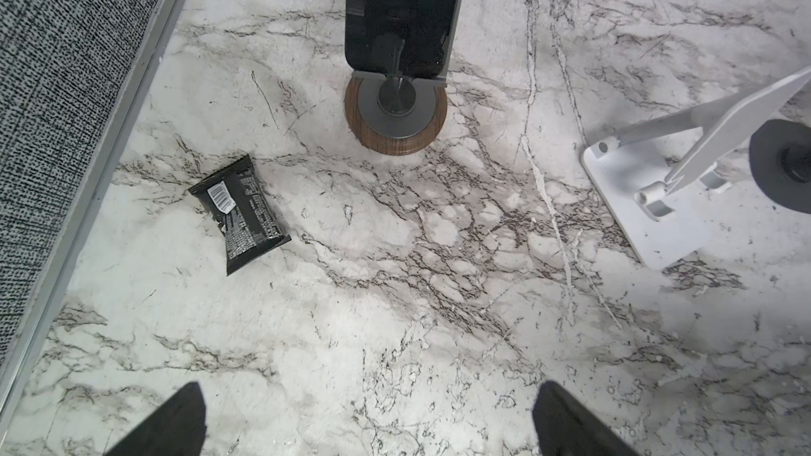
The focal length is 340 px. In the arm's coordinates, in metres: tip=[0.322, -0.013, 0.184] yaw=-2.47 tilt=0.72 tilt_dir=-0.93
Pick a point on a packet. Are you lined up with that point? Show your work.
Packet: pixel (241, 213)
Spot straight below the gripper: (358, 338)
Gap right in the picture ≈ -0.092 m
Gap up in the picture ≈ 0.090 m
Picture right, in the arm's axes = (cos(yaw), sin(yaw)) = (cos(-2.47), sin(-2.47)) = (-0.783, -0.622)
Picture up, in the arm's axes = (-sin(yaw), cos(yaw)) = (0.622, -0.783)
Move = gap right * picture right + gap up * picture up = -0.092 * (-0.783, -0.622) + 0.090 * (0.622, -0.783) = (0.128, -0.013) m
Goal = tip + move = (0.322, -0.013) + (0.128, -0.013) = (0.450, -0.026) m
Distance to move = sqrt(0.128^2 + (-0.013)^2) = 0.129 m
Lined up (within 0.02 m)? 0.129 >= 0.02, so no
